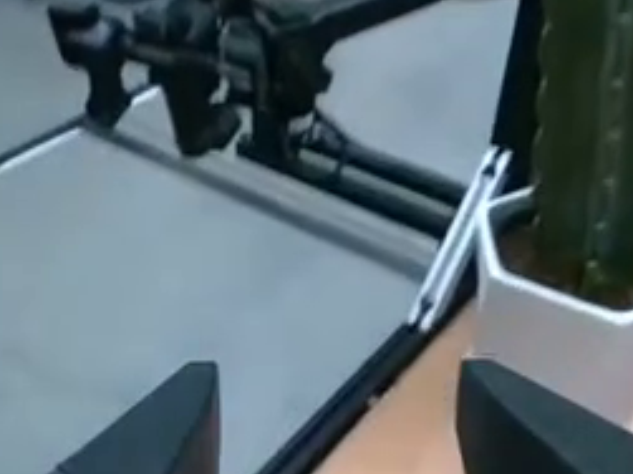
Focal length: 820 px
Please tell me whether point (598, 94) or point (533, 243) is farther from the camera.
That would be point (533, 243).
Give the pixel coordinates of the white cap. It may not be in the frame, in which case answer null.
null
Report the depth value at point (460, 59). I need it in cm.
Somewhere near 279.0 centimeters.
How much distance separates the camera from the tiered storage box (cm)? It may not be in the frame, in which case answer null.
null
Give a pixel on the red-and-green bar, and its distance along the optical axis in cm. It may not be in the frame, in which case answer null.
null
